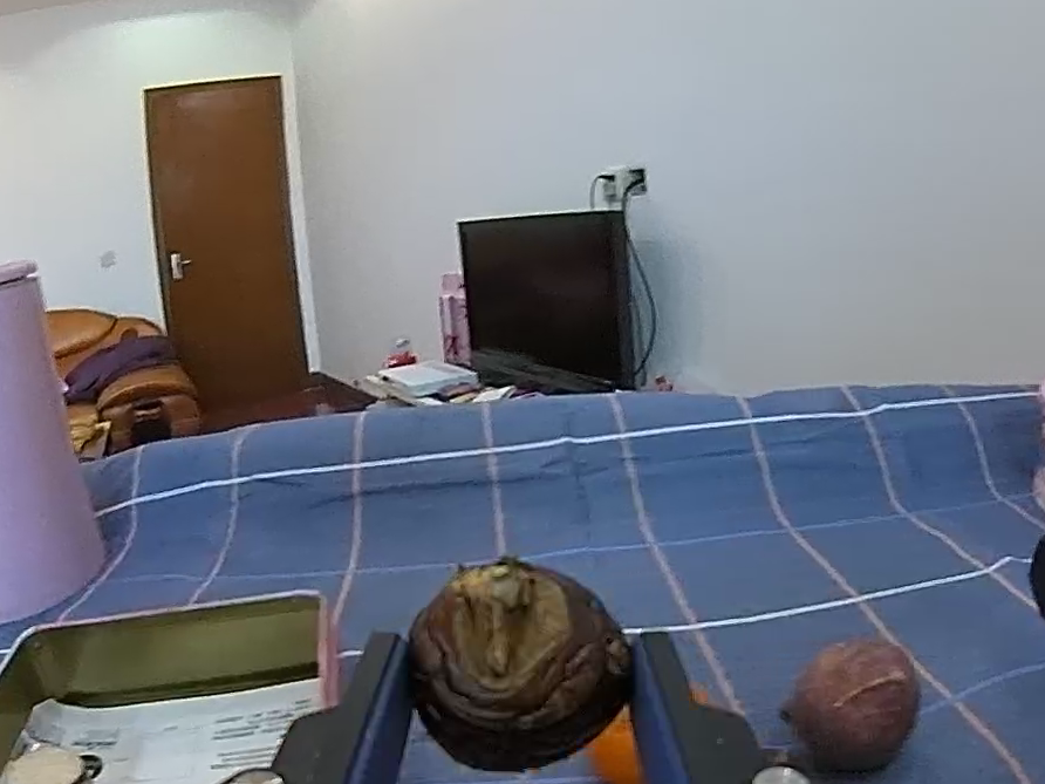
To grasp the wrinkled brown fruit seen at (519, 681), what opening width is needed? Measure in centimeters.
3.5 centimeters
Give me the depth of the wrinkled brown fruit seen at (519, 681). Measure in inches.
4.2 inches
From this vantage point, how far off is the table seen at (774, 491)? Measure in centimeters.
44.4 centimeters
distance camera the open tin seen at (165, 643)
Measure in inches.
11.1 inches
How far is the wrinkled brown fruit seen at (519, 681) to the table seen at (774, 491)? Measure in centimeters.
37.7 centimeters
